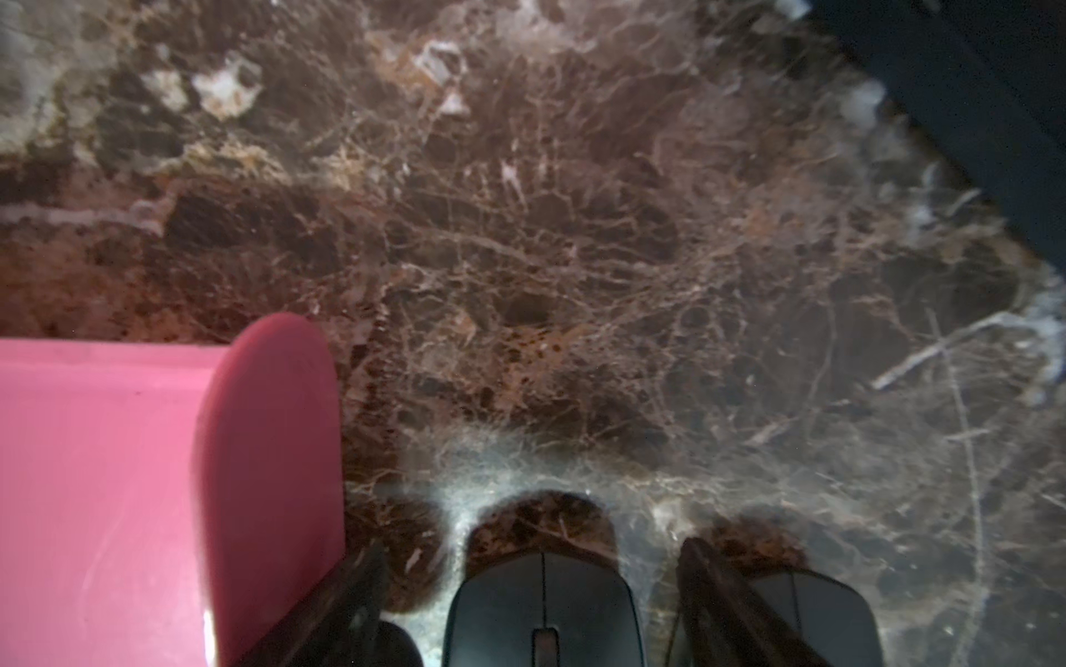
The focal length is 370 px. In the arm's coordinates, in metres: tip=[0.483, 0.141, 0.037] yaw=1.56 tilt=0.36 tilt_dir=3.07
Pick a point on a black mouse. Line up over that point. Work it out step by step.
Black mouse: at (546, 610)
Spot straight below the gripper: (528, 513)
Gap right in the picture ≈ 0.005 m
Gap up in the picture ≈ -0.016 m
Picture right, in the arm's axes = (cos(yaw), sin(yaw)) = (cos(1.56), sin(1.56)) = (0.011, 1.000)
Picture up, in the arm's axes = (-sin(yaw), cos(yaw)) = (-1.000, 0.011)
Move = gap right · picture right + gap up · picture up = 0.005 · (0.011, 1.000) + (-0.016) · (-1.000, 0.011) = (0.016, 0.005) m
Goal = tip + move = (0.483, 0.141) + (0.016, 0.005) = (0.499, 0.146) m
Length of the move = √(0.016² + 0.005²) = 0.017 m
Lined up to begin with (within 0.02 m)? 0.017 < 0.02, so yes
